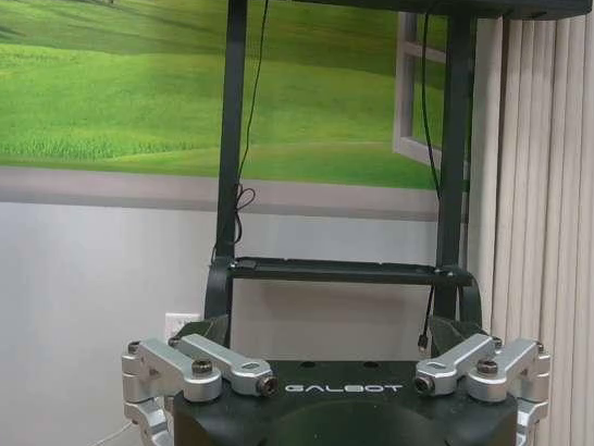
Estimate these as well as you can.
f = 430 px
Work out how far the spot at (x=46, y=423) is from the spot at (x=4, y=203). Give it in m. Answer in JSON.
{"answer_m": 0.546}
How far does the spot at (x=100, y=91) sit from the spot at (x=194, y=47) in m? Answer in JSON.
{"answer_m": 0.252}
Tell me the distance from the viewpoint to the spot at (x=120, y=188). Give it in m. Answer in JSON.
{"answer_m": 1.053}
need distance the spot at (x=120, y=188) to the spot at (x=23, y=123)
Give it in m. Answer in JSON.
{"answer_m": 0.269}
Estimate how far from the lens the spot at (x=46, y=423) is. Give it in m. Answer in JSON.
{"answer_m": 1.050}
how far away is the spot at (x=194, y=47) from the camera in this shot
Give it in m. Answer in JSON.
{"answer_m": 1.063}
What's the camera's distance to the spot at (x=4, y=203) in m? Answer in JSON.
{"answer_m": 1.028}
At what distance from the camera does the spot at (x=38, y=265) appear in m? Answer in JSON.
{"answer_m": 1.039}
